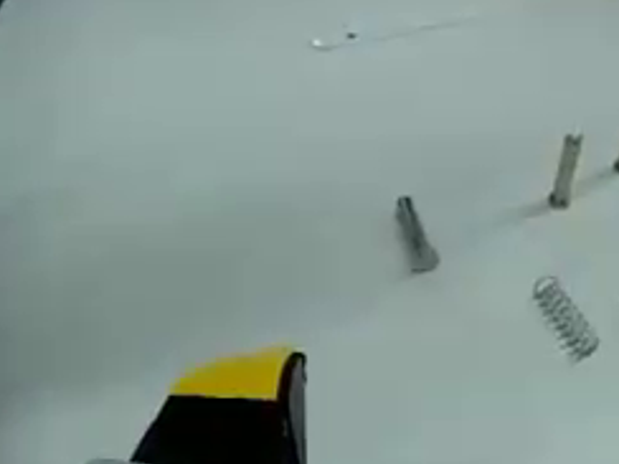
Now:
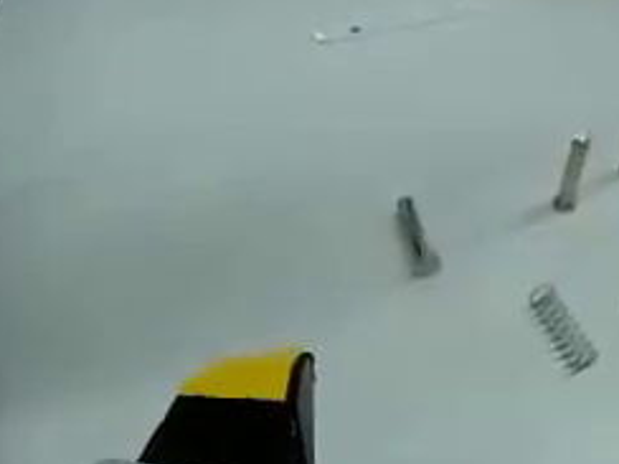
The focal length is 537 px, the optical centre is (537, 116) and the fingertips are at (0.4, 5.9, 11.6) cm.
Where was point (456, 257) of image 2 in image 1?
[453, 253]
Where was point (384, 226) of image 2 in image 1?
[383, 226]
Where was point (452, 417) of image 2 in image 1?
[455, 405]
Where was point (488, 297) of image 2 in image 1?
[487, 291]
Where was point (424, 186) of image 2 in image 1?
[421, 187]
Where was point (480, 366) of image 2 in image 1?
[482, 356]
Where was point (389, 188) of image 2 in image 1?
[387, 190]
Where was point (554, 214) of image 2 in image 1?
[549, 210]
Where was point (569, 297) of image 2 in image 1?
[572, 289]
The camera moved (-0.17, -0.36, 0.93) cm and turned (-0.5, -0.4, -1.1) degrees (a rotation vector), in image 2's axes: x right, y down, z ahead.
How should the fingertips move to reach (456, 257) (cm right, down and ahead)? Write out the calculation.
Match in image 1: (453, 253)
Lens distortion: too large to triangulate
Depth by eye: about 31.7 cm
Right of the camera: about -4.9 cm
Down from the camera: about 8.6 cm
From the fingertips = (right, down, depth) - fingertips = (-4.9, 8.6, 31.7) - (0.4, 5.9, 11.6) = (-5.3, 2.7, 20.1) cm
Would the fingertips close on that exact spot? no
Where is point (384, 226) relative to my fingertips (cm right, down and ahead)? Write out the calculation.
Match in image 1: (383, 226)
Lens distortion: small
Corrected for the turn = (383, 226) rotated by (0.5, 0.4, 1.1) degrees = (385, 218)
Shift in y = 218 - 226 = -8 px, too small to triangulate
Depth by eye: about 32.7 cm
Right of the camera: about -9.7 cm
Down from the camera: about 7.0 cm
From the fingertips = (right, down, depth) - fingertips = (-9.7, 7.0, 32.7) - (0.4, 5.9, 11.6) = (-10.1, 1.1, 21.1) cm
Would the fingertips close on that exact spot? no
